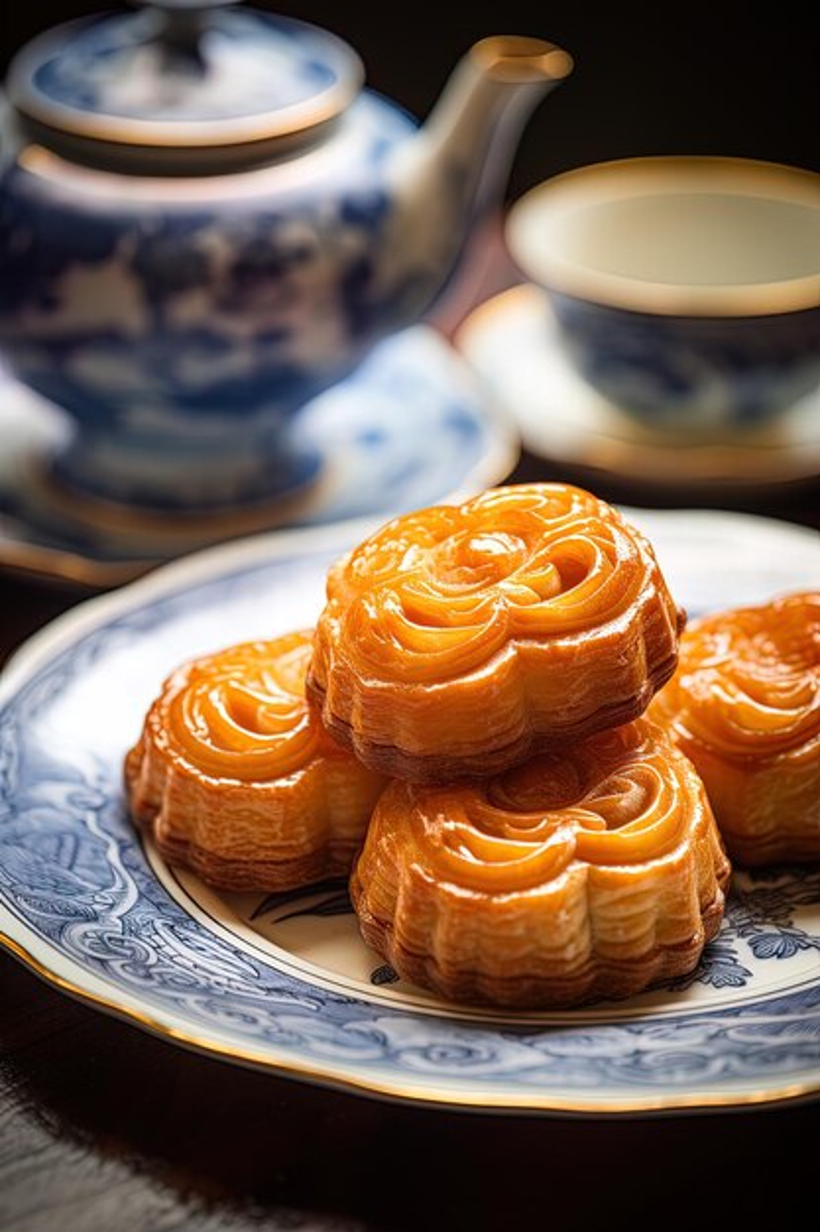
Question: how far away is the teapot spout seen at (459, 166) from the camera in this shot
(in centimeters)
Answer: 70.0 centimetres or so.

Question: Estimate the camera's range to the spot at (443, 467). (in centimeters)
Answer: Maybe 73.1 centimetres.

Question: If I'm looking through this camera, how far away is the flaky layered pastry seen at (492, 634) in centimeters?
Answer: Close to 51.4 centimetres.

